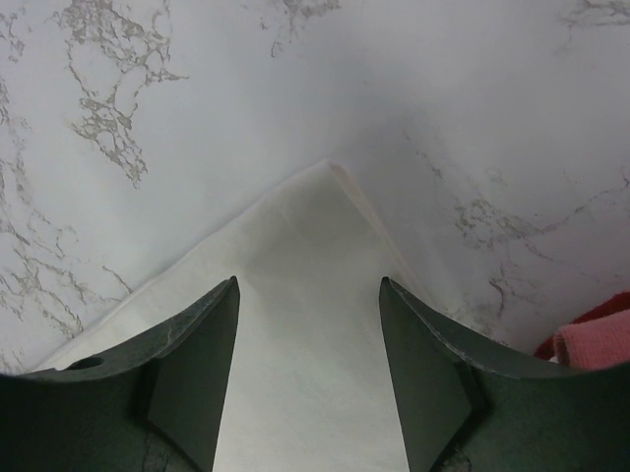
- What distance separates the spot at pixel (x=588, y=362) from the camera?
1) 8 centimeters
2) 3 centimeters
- 1
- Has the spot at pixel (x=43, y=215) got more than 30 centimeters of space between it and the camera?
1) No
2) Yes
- 1
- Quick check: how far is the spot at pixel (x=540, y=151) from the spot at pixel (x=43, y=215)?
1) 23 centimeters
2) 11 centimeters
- 1
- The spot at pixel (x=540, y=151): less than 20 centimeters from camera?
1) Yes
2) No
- 1
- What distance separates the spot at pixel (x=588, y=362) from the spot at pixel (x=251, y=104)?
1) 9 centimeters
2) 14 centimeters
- 2
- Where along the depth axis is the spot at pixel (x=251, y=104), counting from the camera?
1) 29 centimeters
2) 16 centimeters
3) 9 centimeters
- 2
